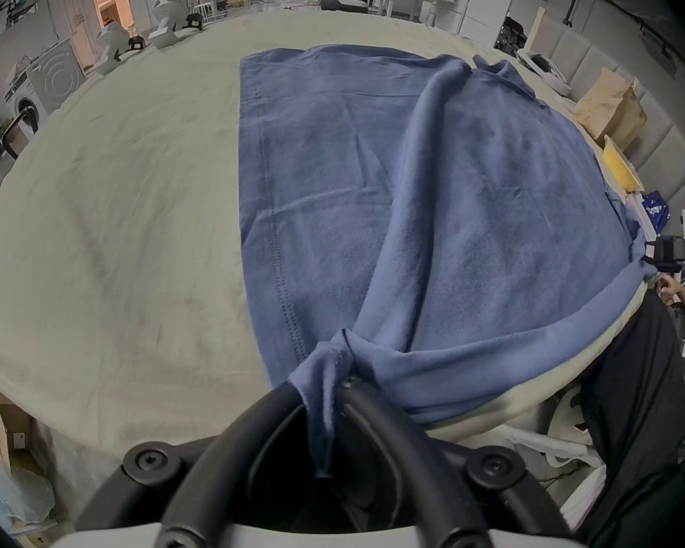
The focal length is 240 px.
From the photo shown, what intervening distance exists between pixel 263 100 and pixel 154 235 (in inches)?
6.46

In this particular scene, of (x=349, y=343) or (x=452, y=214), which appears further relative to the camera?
(x=452, y=214)

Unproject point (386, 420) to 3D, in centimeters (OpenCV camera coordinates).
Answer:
(1.4, 4.5, 6.5)

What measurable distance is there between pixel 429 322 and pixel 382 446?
0.072m

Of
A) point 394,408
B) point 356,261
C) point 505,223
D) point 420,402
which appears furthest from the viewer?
point 505,223

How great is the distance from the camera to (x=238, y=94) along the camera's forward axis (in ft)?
0.616

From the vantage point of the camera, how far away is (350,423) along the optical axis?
73 millimetres

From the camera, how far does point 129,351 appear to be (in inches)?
3.62

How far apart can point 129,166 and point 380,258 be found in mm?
224

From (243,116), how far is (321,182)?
111 mm

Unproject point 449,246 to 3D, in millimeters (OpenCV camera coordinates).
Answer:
(65, -16, 136)

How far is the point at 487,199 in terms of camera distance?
15.5 cm

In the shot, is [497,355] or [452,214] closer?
[497,355]

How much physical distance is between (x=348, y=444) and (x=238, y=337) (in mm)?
70

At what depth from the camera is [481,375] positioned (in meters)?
0.103

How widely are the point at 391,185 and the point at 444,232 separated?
4.8 centimetres

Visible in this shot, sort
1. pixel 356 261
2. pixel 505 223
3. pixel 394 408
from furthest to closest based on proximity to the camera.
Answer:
pixel 505 223, pixel 356 261, pixel 394 408

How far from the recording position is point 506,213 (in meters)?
0.157

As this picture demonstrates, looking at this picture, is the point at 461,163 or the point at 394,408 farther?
the point at 461,163

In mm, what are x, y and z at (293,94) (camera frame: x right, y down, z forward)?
(-47, -179, 192)

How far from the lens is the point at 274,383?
0.101 meters

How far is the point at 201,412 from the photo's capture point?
0.293 ft

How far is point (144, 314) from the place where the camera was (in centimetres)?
10.1
